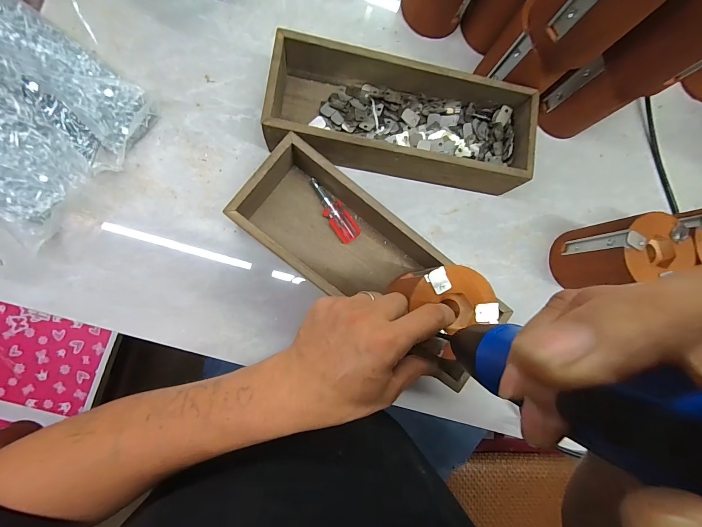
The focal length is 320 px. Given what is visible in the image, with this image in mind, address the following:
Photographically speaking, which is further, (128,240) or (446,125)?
(446,125)

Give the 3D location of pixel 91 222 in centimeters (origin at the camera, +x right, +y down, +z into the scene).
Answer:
(-27.0, -4.3, 34.3)

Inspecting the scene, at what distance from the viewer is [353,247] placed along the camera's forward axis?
36.7cm

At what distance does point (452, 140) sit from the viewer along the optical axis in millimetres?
370

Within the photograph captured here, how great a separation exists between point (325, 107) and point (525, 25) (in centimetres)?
21.3

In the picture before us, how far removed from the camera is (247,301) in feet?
1.160

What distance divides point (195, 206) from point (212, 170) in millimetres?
44

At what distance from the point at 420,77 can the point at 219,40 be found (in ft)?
0.770

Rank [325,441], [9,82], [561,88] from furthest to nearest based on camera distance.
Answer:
[561,88] → [9,82] → [325,441]

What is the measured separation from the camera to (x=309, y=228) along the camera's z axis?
1.185ft

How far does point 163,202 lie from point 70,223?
90 mm

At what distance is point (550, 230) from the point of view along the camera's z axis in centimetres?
40.9

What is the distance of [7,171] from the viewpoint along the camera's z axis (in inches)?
12.36

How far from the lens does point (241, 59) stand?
0.378 m

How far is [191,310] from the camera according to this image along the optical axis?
13.52 inches

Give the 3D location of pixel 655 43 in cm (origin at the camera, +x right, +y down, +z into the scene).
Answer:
(26.6, -19.2, 28.2)

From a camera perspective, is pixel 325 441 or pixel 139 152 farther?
pixel 139 152

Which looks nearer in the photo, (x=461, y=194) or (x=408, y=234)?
(x=408, y=234)

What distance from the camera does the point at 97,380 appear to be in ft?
1.838

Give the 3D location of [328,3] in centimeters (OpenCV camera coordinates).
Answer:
(-2.7, -31.7, 40.1)

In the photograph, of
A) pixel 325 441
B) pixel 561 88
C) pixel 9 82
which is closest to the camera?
pixel 325 441

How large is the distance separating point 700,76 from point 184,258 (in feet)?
2.346

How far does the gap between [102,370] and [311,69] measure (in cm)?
59.2
